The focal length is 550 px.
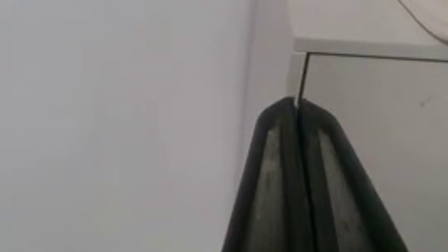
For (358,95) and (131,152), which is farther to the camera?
(131,152)

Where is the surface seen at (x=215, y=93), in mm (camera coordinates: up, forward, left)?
(44, 738, 10)

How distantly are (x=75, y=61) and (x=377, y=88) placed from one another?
45.1 cm

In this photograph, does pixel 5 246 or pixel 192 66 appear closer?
pixel 192 66

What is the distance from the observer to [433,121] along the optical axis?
0.395 m

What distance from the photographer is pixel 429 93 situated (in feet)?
1.242

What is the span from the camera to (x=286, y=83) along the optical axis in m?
0.368

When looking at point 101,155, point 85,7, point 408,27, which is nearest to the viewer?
point 408,27

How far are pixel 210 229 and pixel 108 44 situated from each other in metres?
0.357

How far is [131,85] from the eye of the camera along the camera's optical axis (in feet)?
2.397

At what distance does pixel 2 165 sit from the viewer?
81.3cm

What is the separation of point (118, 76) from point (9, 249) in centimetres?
40.8

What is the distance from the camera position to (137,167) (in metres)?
0.818

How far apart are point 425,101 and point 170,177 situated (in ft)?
1.668

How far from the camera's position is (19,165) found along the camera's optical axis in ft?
2.670

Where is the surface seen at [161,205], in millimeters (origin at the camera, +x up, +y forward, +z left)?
(-126, 869, 97)

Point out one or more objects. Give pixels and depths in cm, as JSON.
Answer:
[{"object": "white cabinet", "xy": [439, 202], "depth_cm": 45.2}]

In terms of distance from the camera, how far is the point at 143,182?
83.5cm
